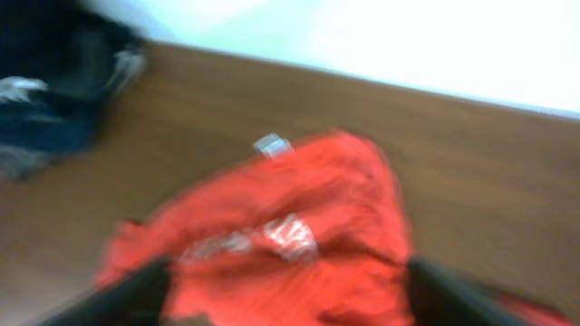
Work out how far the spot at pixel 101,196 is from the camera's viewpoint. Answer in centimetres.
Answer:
45.0
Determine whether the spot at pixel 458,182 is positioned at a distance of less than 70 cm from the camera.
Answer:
Yep.
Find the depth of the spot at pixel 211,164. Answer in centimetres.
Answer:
43.6
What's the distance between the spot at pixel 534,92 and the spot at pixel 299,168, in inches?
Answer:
11.9
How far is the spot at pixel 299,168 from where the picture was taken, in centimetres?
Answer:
39.9
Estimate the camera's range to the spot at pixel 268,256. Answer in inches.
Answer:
13.6
